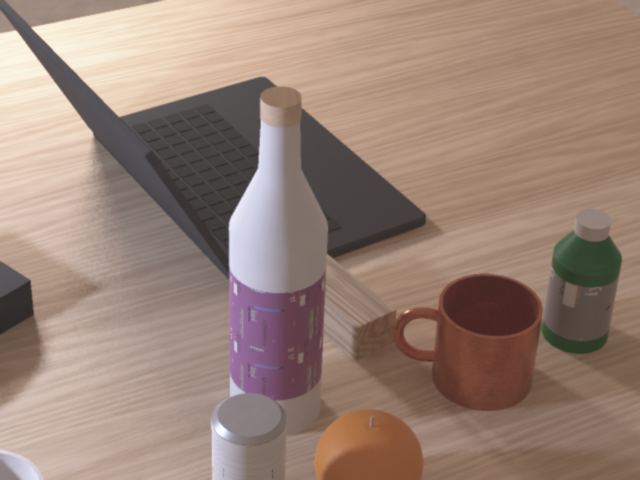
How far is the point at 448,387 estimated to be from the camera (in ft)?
4.234

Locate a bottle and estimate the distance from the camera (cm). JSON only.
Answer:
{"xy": [582, 286], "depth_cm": 130.8}

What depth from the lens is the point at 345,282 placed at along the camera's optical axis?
4.470ft

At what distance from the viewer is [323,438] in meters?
1.169

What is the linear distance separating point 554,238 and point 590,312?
7.09 inches

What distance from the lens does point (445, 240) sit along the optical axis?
1483 millimetres

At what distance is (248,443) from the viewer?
1060 mm

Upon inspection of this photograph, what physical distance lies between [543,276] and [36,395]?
1.593ft

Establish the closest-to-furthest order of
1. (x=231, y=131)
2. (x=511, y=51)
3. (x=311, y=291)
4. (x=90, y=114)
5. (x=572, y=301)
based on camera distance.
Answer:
(x=311, y=291)
(x=572, y=301)
(x=90, y=114)
(x=231, y=131)
(x=511, y=51)

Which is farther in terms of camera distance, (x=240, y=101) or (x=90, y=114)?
(x=240, y=101)

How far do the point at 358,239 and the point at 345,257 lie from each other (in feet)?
0.071

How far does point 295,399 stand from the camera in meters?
1.235

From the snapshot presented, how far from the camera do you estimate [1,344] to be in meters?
1.337

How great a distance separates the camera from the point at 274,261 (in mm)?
1148

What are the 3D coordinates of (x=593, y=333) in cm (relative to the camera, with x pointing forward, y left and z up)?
(134.0, -24.0, -8.2)

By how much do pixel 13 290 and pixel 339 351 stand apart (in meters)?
0.291

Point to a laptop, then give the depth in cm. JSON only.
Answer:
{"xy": [227, 160], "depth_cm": 156.4}

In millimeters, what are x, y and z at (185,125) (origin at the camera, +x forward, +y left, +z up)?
(1614, 142, 121)

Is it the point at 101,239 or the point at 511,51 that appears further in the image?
the point at 511,51
